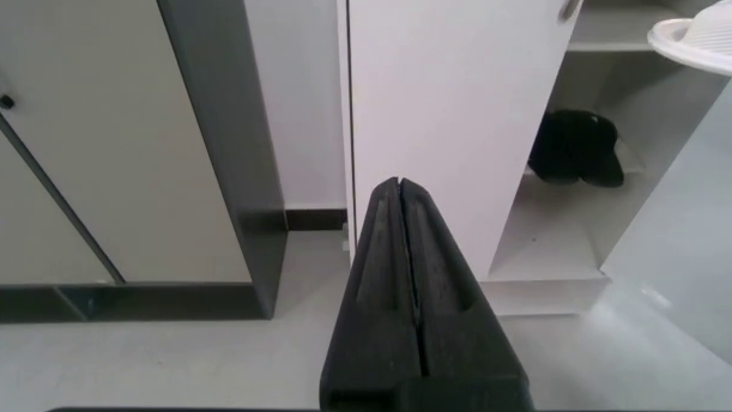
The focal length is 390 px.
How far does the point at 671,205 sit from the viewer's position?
62.5 centimetres

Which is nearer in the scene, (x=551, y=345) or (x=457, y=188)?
(x=457, y=188)

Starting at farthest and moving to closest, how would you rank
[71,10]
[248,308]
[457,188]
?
[248,308]
[457,188]
[71,10]

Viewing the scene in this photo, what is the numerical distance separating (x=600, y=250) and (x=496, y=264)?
8.36 inches

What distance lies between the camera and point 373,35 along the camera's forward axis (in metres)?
0.425

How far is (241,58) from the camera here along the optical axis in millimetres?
651

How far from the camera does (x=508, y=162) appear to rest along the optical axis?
0.566m

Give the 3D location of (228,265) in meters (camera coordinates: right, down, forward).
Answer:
(-0.250, 0.108, 0.716)

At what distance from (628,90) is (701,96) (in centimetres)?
17.4

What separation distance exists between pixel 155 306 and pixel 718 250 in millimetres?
1022

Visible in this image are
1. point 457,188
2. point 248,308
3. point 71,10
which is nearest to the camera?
point 71,10

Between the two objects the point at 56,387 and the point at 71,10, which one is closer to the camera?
the point at 71,10

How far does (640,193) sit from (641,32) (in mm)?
289

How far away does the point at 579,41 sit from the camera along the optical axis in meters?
0.491

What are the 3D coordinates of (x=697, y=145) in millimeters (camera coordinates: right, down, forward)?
(475, -87, 562)

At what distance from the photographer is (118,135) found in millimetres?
516

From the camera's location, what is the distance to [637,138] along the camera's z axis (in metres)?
0.697

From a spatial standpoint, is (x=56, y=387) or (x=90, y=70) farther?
(x=56, y=387)

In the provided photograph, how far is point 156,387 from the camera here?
0.782 metres

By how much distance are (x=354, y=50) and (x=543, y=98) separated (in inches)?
9.64

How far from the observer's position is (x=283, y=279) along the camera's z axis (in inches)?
37.46

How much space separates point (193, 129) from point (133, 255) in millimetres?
329

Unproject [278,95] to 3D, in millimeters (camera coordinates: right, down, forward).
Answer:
(-176, -223, 797)
